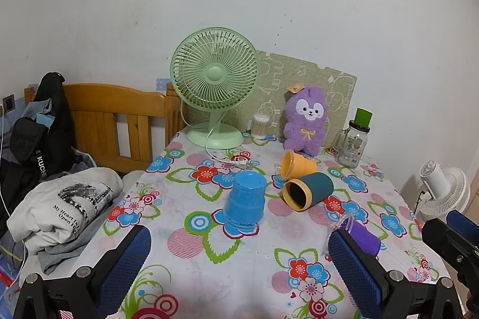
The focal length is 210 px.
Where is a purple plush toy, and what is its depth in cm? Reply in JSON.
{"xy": [307, 121], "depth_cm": 61.5}
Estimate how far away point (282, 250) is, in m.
0.318
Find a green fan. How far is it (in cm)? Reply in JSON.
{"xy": [214, 85], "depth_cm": 47.7}
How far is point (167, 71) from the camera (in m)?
0.660
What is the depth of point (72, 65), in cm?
63.4
